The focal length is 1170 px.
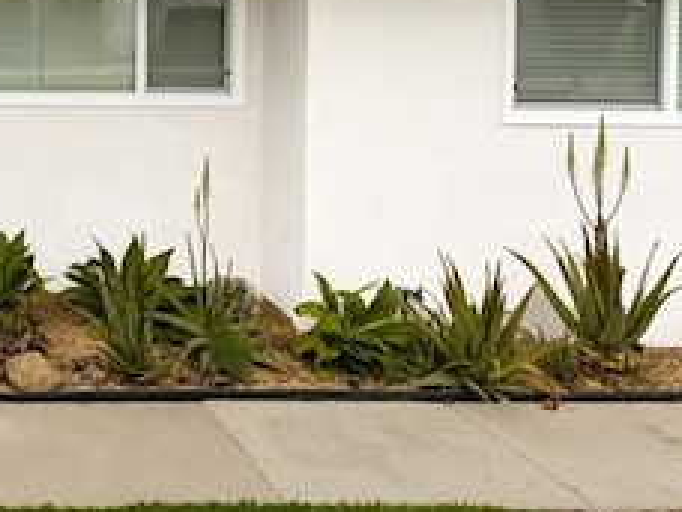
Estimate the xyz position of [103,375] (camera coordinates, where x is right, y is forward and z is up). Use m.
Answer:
(-1.27, 6.23, -0.64)

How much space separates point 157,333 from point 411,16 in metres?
2.38

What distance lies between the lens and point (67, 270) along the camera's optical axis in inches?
292

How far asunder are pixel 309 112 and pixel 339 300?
1.11 meters

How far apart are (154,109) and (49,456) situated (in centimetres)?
309

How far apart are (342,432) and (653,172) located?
9.20 feet

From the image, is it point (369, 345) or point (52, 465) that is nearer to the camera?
point (52, 465)

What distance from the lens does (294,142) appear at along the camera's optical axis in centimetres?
711

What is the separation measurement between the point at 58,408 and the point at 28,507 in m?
1.36

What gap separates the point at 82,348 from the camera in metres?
6.57

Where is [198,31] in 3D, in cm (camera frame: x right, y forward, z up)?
(-94, 763, 149)

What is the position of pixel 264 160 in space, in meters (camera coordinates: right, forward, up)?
(-0.51, 7.72, 0.63)

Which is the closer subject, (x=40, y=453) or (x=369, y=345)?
(x=40, y=453)

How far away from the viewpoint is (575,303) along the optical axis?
6840 millimetres

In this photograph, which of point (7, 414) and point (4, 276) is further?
point (4, 276)

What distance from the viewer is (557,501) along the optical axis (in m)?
4.95

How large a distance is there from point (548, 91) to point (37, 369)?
344 cm

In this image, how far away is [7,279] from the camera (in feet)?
22.0

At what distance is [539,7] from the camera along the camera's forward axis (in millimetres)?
7136

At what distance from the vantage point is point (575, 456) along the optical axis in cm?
554

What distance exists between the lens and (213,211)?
774cm
